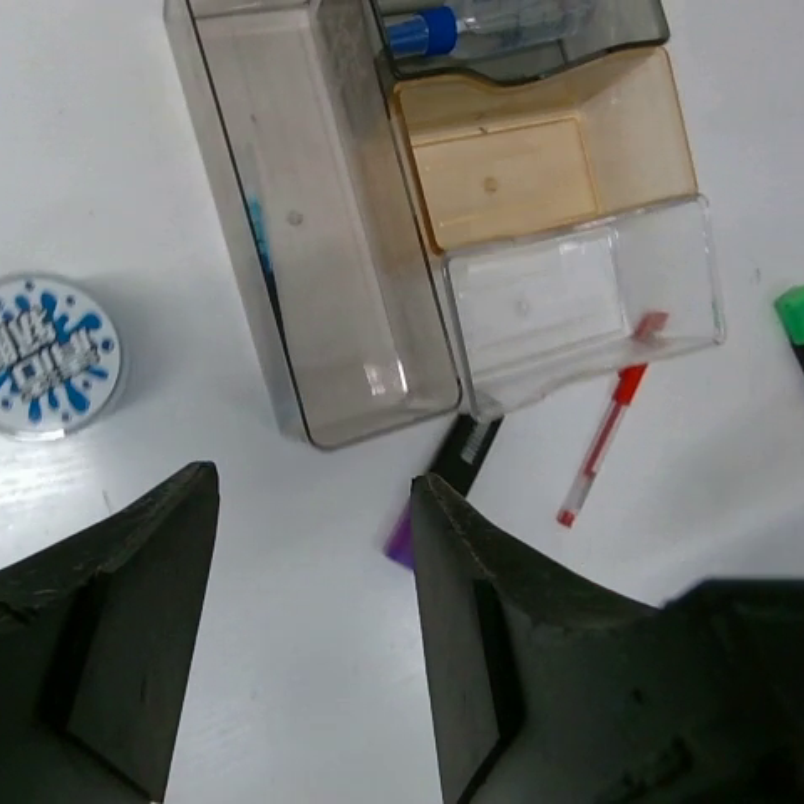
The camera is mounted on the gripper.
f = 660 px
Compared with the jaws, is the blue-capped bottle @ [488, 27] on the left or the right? right
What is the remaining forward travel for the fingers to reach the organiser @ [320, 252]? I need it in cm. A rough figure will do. 20
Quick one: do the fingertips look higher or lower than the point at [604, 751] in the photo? Higher.
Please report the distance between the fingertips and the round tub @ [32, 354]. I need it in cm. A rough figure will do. 15
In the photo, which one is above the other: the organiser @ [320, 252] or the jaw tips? The organiser @ [320, 252].
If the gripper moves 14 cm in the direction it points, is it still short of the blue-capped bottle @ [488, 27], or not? Yes.
